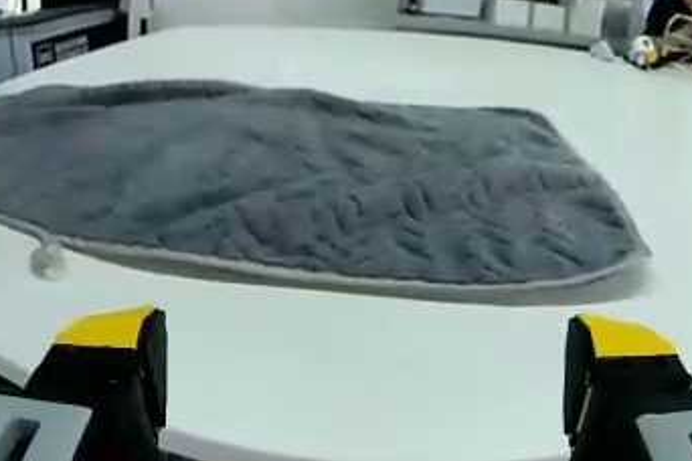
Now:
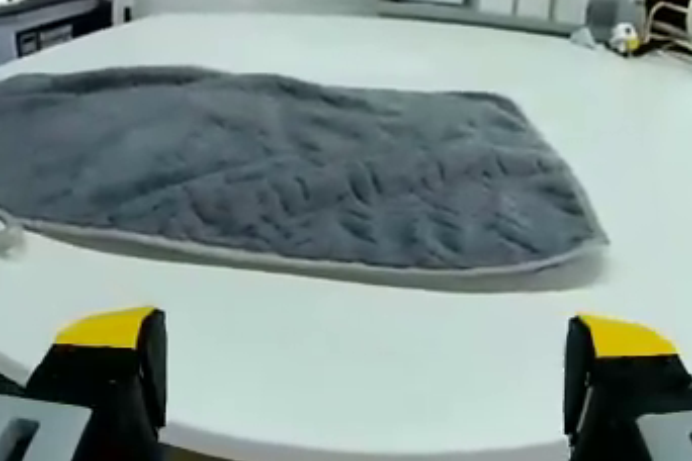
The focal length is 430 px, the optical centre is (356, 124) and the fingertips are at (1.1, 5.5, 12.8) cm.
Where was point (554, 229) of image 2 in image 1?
[598, 242]
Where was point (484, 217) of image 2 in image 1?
[533, 232]
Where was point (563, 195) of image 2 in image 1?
[603, 209]
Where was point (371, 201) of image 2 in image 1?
[422, 218]
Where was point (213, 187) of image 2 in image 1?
[264, 205]
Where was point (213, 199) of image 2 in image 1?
[266, 218]
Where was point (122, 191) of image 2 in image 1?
[167, 209]
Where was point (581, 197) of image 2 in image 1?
[621, 210]
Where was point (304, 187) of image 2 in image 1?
[358, 205]
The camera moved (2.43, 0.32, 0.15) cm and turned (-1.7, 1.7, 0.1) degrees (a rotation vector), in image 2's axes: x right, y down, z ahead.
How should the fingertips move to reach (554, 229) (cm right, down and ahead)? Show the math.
Same point in image 1: (598, 242)
Lens distortion: too large to triangulate
Depth by eye ≈ 23.6 cm
Right of the camera ≈ 12.0 cm
Down from the camera ≈ 6.4 cm
From the fingertips = (right, down, depth) - fingertips = (12.0, 6.4, 23.6) - (1.1, 5.5, 12.8) = (10.9, 0.9, 10.8) cm
Would closing now pinch that exact spot? no
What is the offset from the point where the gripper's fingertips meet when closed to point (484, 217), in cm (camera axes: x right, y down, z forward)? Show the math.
Same point in image 1: (533, 232)
Lens distortion: too large to triangulate
Depth by eye ≈ 24.8 cm
Right of the camera ≈ 7.7 cm
Down from the camera ≈ 5.6 cm
From the fingertips = (right, down, depth) - fingertips = (7.7, 5.6, 24.8) - (1.1, 5.5, 12.8) = (6.6, 0.1, 12.0) cm
Would closing now pinch that exact spot? no
